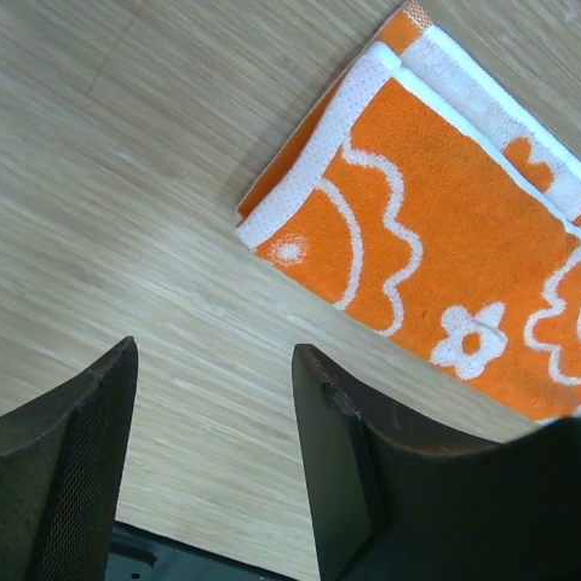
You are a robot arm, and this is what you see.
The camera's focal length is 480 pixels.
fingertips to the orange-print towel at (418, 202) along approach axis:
0.11 m
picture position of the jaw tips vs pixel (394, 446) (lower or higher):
Higher
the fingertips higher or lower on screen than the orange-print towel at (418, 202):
Lower
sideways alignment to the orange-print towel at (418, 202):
Right by 0.10 m
